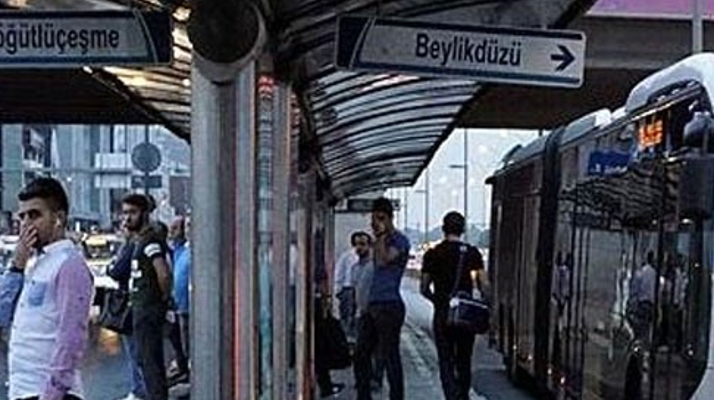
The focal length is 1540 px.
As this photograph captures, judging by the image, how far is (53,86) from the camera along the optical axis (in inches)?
1165

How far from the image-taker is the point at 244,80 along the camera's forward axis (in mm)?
6314

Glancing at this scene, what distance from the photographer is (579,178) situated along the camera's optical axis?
14664mm

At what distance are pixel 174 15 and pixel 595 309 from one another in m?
6.46

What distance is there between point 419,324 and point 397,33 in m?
29.7

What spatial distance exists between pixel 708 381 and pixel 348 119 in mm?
6631

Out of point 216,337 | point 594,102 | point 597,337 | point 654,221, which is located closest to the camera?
point 216,337

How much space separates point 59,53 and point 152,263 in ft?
20.3

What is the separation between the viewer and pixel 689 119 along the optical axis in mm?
9788

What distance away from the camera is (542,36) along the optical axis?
7.93m

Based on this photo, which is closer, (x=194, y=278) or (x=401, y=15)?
(x=194, y=278)

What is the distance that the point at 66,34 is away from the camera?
7008mm

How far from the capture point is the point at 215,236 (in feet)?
20.5

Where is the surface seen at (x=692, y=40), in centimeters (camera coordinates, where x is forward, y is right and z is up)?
(2640, 577, 274)

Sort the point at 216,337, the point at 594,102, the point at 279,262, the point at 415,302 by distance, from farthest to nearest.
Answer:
the point at 415,302, the point at 594,102, the point at 279,262, the point at 216,337

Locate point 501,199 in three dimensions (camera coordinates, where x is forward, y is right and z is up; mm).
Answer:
(21836, 2057, 10)

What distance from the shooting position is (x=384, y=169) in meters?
25.1

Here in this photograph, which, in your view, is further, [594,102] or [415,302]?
[415,302]

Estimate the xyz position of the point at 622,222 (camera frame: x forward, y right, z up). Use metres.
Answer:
(12.02, 2.07, -0.18)

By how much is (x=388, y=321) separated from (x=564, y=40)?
6204 millimetres

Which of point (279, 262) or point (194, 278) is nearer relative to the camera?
point (194, 278)

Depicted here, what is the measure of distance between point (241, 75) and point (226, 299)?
92cm

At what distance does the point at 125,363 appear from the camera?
2208 centimetres
